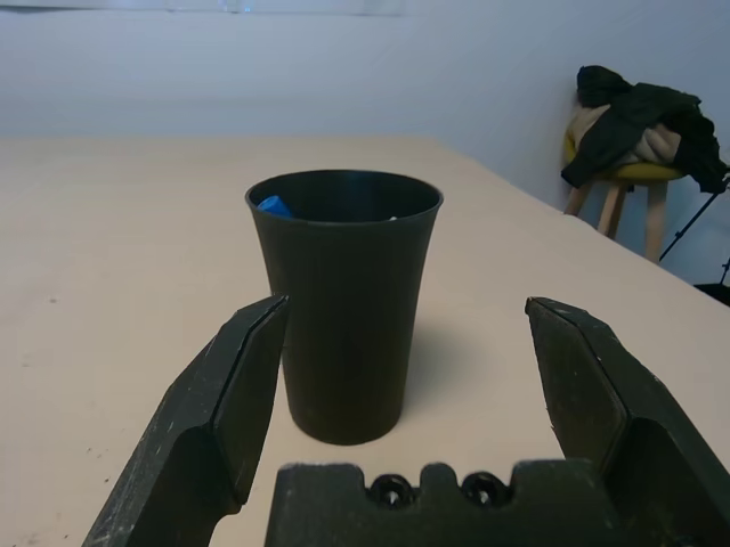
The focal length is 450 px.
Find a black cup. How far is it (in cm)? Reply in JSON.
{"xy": [346, 256], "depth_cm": 16.5}
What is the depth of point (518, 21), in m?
1.289
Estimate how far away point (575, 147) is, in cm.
134.2
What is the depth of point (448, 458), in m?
0.211
